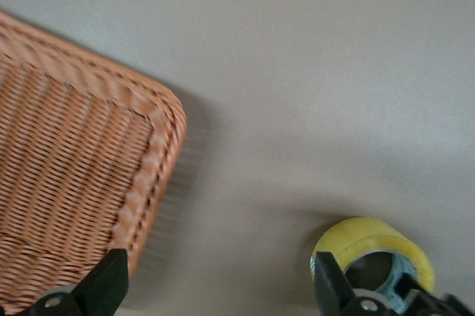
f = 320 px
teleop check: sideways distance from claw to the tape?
right by 4.7 inches
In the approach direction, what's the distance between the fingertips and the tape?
~5.2 inches
